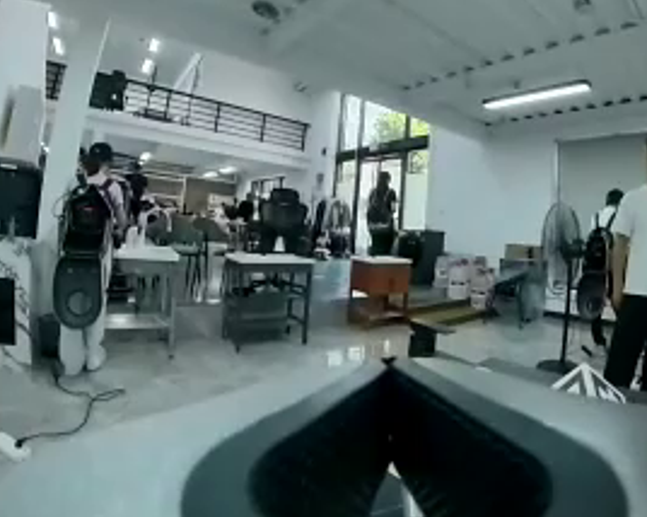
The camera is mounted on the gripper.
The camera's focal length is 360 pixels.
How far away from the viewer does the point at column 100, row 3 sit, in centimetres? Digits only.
231.9
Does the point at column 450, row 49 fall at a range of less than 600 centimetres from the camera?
Yes
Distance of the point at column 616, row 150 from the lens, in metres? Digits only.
3.602
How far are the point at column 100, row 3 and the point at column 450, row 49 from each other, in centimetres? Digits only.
315.8
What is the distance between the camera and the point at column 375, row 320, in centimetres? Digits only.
389.2
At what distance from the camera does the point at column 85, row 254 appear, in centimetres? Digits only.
206.7
